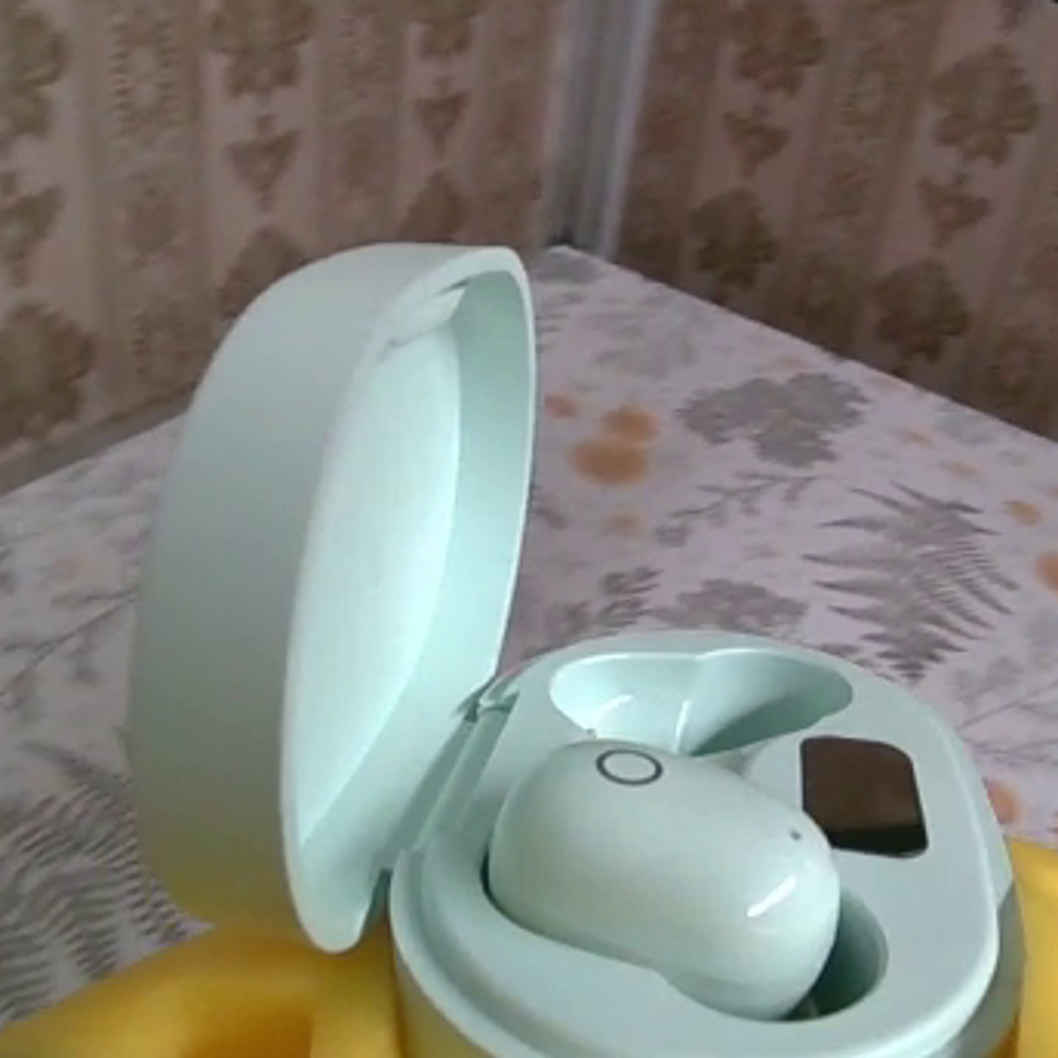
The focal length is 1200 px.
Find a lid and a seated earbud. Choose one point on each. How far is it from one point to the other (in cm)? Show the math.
Lid: pixel (355, 647), depth ≈ 8.4 cm
Seated earbud: pixel (644, 856), depth ≈ 6.6 cm
Difference across the image ≈ 2.3 cm
Depth difference = 8.4 - 6.6 = 1.8 cm
Total distance = √(difference across the image² + depth difference²) = √(2.3² + 1.8²) = 2.9 cm
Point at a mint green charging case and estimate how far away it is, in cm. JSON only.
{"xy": [330, 739], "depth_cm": 7.8}
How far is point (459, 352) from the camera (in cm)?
9.8
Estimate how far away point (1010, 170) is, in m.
0.724
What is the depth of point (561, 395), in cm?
65.1
